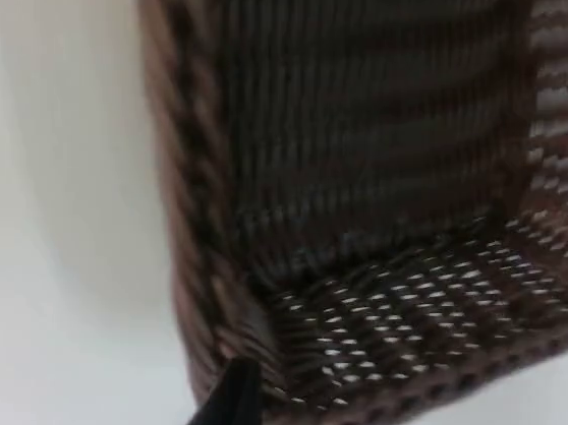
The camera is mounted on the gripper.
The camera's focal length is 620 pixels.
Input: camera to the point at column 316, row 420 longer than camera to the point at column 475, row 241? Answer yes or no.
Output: No
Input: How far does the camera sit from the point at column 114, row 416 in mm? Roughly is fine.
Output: 232 millimetres
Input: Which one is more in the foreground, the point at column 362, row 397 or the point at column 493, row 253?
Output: The point at column 362, row 397
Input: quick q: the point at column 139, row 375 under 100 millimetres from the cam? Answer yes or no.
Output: No
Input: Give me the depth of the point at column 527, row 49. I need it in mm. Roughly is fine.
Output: 255 millimetres
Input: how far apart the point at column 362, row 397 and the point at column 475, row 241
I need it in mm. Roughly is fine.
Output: 105 millimetres
